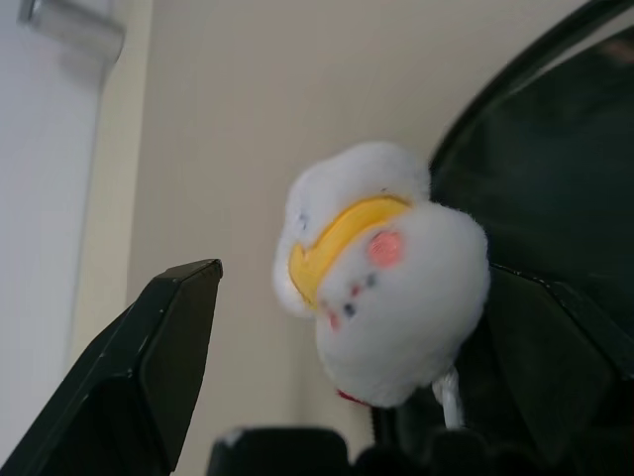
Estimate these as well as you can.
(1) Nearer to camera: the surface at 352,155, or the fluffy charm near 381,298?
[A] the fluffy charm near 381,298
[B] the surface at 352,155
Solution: A
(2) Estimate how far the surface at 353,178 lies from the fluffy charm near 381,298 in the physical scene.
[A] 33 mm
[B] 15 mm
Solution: A
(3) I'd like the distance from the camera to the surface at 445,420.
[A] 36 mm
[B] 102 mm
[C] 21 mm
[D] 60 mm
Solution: B
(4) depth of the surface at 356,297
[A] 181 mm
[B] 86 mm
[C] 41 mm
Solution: B
